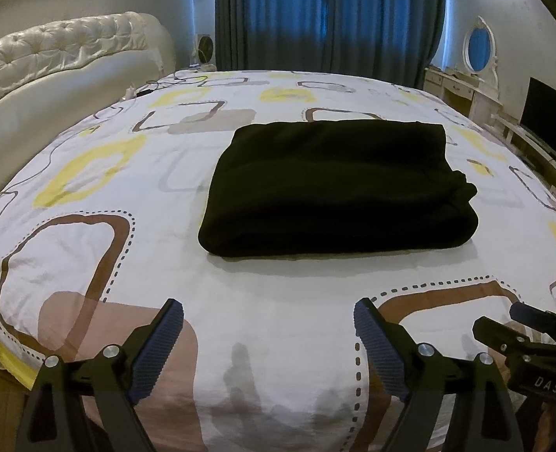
Prompt: For my depth test, please say which of pixel (376, 356) and pixel (359, 64) is the farther object.
Response: Pixel (359, 64)

Prompt: Calculate the distance from pixel (376, 356) to pixel (359, 64). A rough figure will do. Say it as you would aloud.
Response: Three hundred twenty-one centimetres

Prompt: How far does pixel (383, 49) sit from pixel (300, 68)? A rough figure will do. Say it as you would aloud.
Response: One hundred twelve centimetres

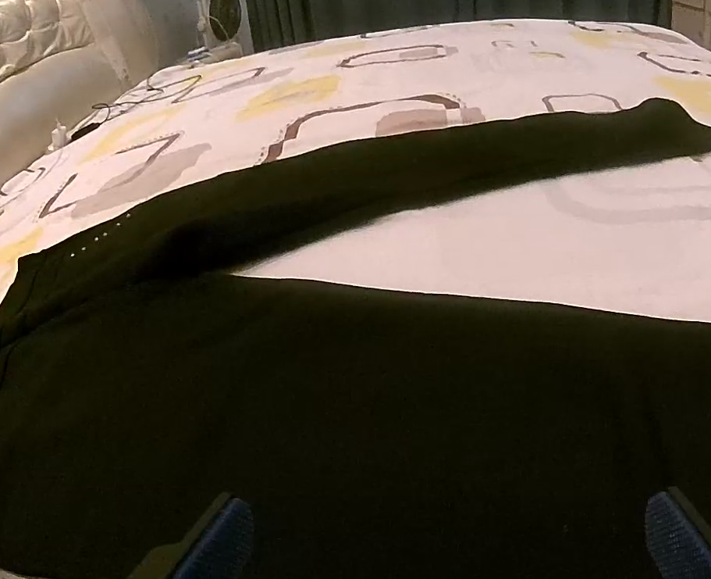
Prompt: For my depth test, please say which of pixel (354, 68) and pixel (378, 527) is the farther object.
Response: Pixel (354, 68)

Prompt: Calculate the distance from pixel (413, 251) to pixel (588, 437). A rough figure will do. Say it as you would aloud.
Response: Nineteen centimetres

Prompt: How far does pixel (286, 332) sit from pixel (378, 527)? A rough figure will do. Say it as you would aloud.
Response: Fourteen centimetres

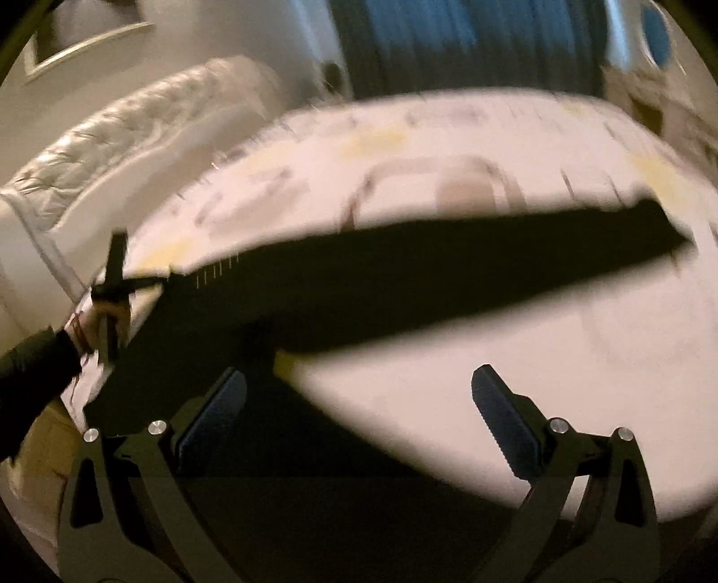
Prompt: For my depth test, please say which of pixel (304, 67) and pixel (247, 141) is the farther object.
Response: Pixel (304, 67)

Prompt: Calculate the distance from pixel (242, 304) to pixel (159, 228). A rough figure will do. Say it as you would aloud.
Response: Sixty-nine centimetres

Prompt: How far does pixel (423, 431) sit from pixel (247, 141)? A rough figure will do. Say it as you would aloud.
Response: One hundred forty-two centimetres

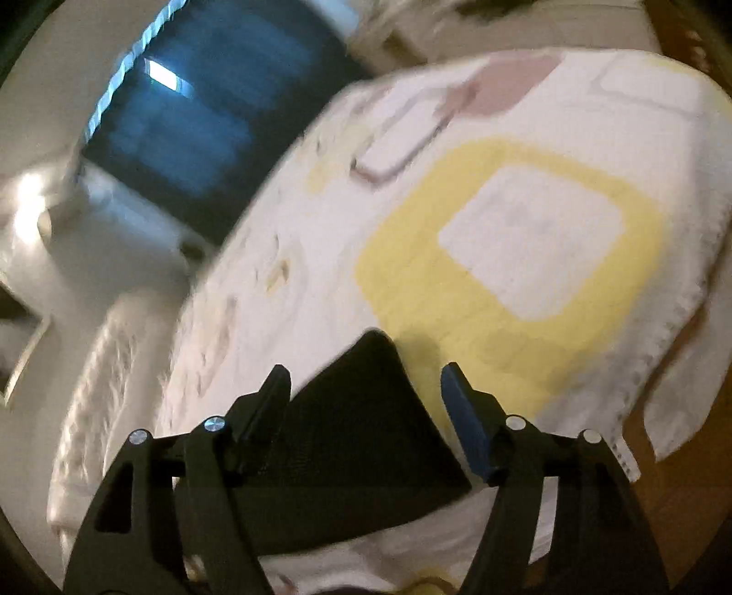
Prompt: For my depth test, please say which of pixel (265, 325) and pixel (362, 392) is the farther object.
Response: Pixel (265, 325)

Prompt: Calculate the distance from pixel (138, 385) to pixel (472, 289). A rough figure will do. Say it as you would aloud.
Response: One hundred seventy-eight centimetres

Prompt: How far does pixel (362, 392) sit from pixel (273, 361)? A rough figure will do. Say it as you would aloud.
Response: Twenty-one centimetres

